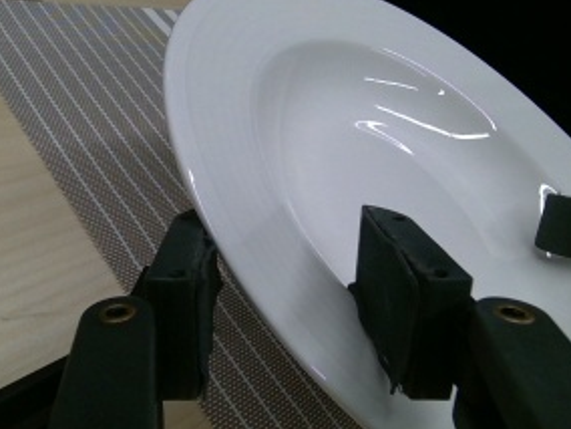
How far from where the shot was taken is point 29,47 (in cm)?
27.5

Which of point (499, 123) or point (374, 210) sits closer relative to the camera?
point (374, 210)

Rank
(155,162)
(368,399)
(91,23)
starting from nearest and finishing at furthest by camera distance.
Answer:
(368,399) → (155,162) → (91,23)

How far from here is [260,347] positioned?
0.210 meters

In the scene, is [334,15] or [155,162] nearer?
[334,15]

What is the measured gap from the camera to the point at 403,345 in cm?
8.0

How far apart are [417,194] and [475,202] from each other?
0.109 ft

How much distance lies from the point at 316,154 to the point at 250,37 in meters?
0.049

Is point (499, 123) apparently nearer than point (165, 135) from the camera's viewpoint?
Yes

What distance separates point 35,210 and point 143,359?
0.575 ft

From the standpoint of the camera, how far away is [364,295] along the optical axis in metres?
0.096

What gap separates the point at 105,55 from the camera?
308mm

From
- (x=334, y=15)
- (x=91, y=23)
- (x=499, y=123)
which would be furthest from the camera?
(x=91, y=23)

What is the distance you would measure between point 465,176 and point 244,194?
14.6 cm

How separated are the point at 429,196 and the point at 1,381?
18.5cm

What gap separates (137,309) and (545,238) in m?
0.178

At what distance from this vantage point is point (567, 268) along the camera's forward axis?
0.635 ft

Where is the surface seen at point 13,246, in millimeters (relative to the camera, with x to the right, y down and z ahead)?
(-121, 14, 184)

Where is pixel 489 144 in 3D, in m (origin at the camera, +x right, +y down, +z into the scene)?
(0.096, -0.033, 0.214)

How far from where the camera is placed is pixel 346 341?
92mm

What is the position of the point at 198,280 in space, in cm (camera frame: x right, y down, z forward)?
(-1.5, 1.2, 7.6)

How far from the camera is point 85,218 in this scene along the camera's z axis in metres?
0.210

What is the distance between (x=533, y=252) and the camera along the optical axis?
0.198m
